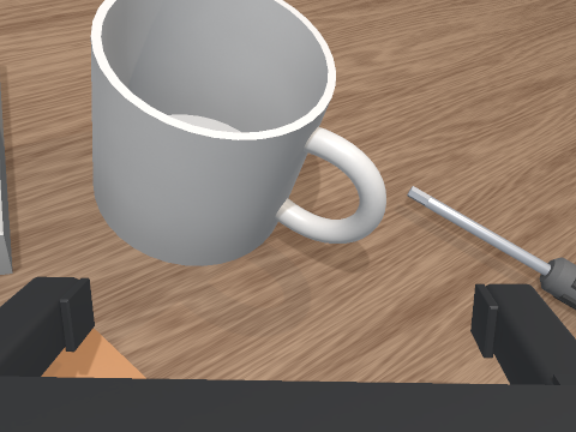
From the surface at <199, 282> to the surface at <36, 133> it is 9.7 cm.
The camera's distance to the mug at <217, 87> comes out to 26.5 cm.
The screwdriver at <565, 280> has a depth from the camera of 26.4 cm.
The distance between the lens and the surface at <45, 127> is 25.9 cm.
Comparing the surface at <36, 133> with the surface at <281, 186>, the object at greater depth is the surface at <36, 133>.
As the crow flies, the mug at <217, 87> to the screwdriver at <565, 280> is 18.2 cm.
The straight-line distance between the surface at <396, 51> and the surface at <294, 77> is 14.5 cm.
Between the surface at <294, 77> and the surface at <396, 51>, the one closer to the camera is the surface at <294, 77>.
